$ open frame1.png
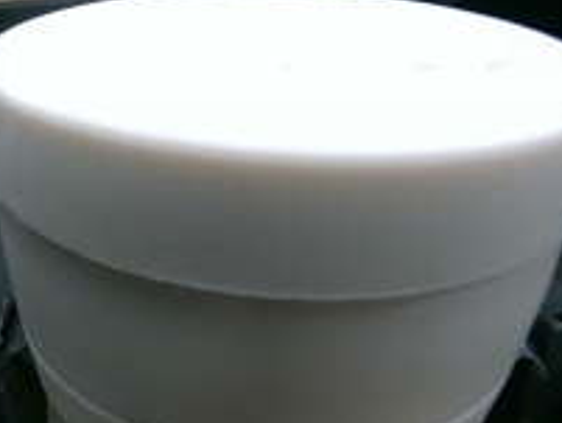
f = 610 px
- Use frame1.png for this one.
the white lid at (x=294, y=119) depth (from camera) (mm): 54
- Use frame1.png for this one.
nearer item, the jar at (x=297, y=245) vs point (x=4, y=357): jar at (x=297, y=245)
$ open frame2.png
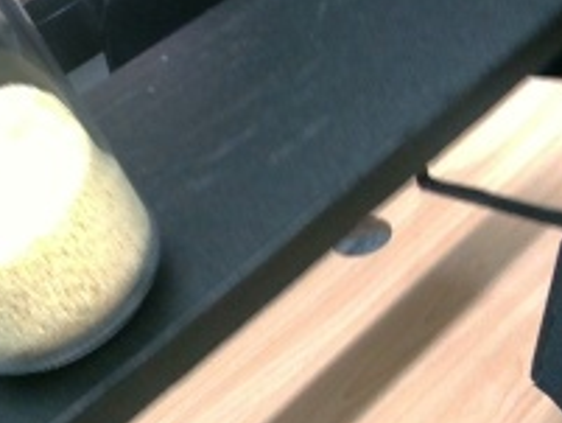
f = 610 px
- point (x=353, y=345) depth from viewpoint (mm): 375
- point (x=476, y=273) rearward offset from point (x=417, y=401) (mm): 65
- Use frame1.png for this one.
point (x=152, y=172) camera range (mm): 49
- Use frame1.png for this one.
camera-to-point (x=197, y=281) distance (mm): 52
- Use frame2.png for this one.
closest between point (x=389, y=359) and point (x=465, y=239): point (x=389, y=359)
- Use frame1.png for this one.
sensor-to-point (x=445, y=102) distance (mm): 60
